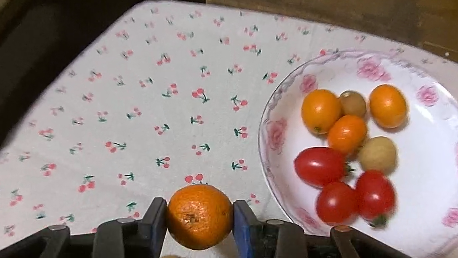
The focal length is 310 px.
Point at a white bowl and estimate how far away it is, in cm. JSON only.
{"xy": [456, 144], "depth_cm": 19.3}
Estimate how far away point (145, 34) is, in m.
0.359
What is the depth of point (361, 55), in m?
0.246
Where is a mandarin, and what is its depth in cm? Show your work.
Position in the image: (199, 216)
Edges: (199, 184), (199, 250)
Size in pixels = 250 - 184 = 66 px
Real size ≈ 3.0 cm
Distance from the camera = focal length × real size / size in pixels = 310 × 3.0 / 66 = 14.1 cm
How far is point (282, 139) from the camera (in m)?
0.231
